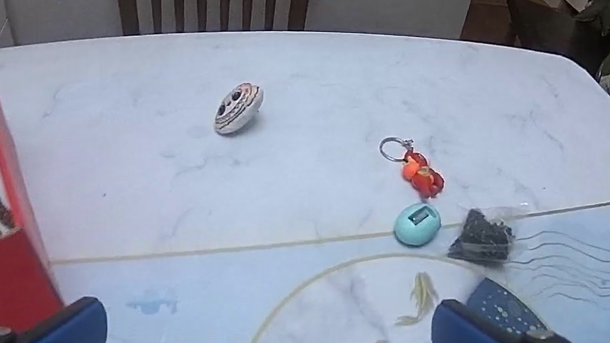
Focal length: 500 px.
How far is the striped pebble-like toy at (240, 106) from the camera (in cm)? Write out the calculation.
True span ≈ 5.7 cm
Opposite edges: (215, 132), (260, 87)
Span in the image = √((260 - 215)² + (132 - 87)²) = 64 px
Distance from the camera = focal length · true span / span in the image = 500 · 5.7 / 64 = 44.5 cm
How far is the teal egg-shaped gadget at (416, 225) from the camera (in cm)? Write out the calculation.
True span ≈ 3.4 cm
Opposite edges: (402, 210), (431, 240)
Span in the image = √((431 - 402)² + (240 - 210)²) = 42 px
Distance from the camera = focal length · true span / span in the image = 500 · 3.4 / 42 = 40.5 cm
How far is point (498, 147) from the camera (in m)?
0.486
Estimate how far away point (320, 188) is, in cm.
42.8
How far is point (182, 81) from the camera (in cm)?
51.5
